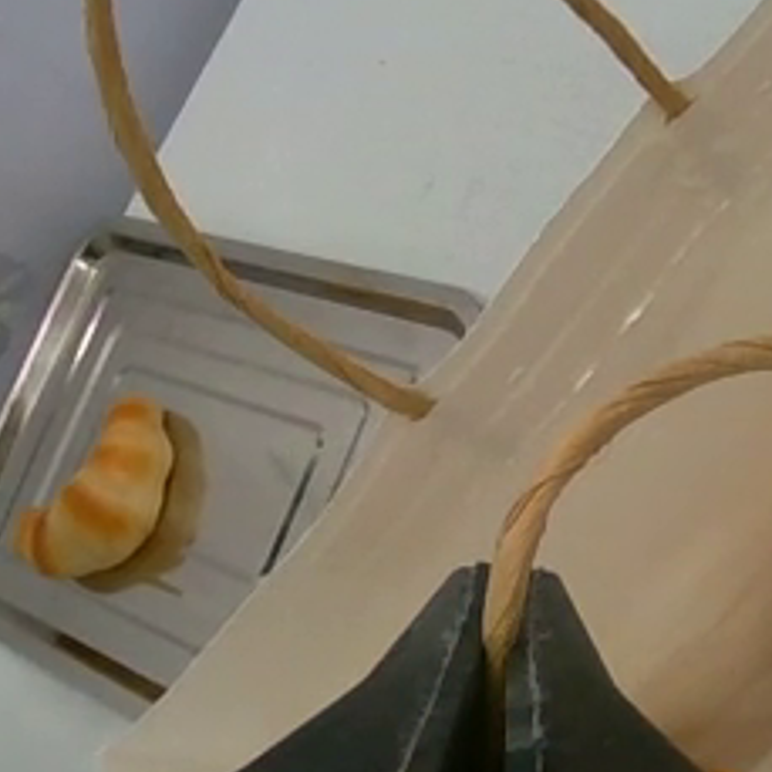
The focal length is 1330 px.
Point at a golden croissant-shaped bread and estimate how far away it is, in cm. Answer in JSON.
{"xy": [106, 514], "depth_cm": 70.4}
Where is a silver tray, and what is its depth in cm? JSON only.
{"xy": [136, 321], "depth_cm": 79.3}
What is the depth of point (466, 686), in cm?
10.7
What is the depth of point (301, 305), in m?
0.725
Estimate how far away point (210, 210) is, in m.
0.793
